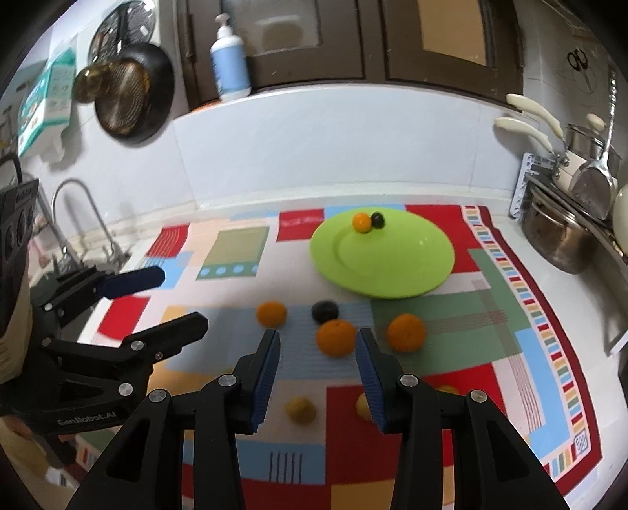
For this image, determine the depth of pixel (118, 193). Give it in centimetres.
Roughly 43 centimetres
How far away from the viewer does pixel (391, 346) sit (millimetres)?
Roughly 245 millimetres
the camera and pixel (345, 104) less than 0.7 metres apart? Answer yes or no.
Yes
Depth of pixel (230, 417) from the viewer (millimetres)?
Roughly 63 millimetres
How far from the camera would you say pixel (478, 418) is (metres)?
Roughly 0.05 metres
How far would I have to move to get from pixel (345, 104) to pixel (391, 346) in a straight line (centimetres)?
Roughly 38 centimetres
